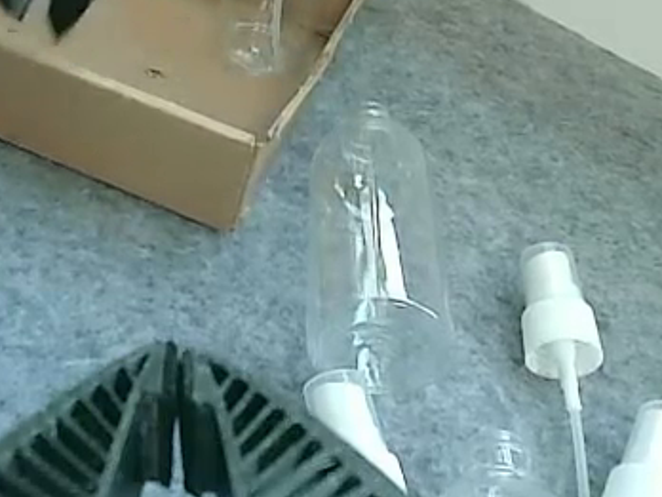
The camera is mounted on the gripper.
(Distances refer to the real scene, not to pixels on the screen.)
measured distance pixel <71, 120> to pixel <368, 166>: 11.7 centimetres.
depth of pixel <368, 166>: 33.1 centimetres.
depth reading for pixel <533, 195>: 34.7 centimetres.
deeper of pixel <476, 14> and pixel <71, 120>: Pixel <476, 14>.
